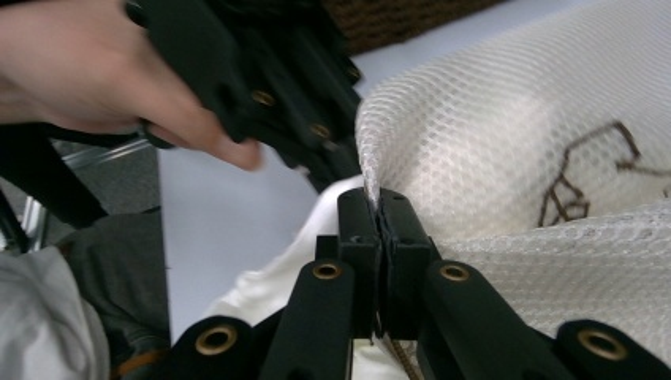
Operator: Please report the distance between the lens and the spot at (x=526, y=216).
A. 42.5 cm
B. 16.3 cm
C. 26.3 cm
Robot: B
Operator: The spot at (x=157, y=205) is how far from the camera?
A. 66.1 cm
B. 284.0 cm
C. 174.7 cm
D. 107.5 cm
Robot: D
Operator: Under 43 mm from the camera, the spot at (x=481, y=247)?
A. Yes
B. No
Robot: B
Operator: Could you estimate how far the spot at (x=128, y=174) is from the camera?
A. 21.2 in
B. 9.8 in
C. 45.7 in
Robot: C
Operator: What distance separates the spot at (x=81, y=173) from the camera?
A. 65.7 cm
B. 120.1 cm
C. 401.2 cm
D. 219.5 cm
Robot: B
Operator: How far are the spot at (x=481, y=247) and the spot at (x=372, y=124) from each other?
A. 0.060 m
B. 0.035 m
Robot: A
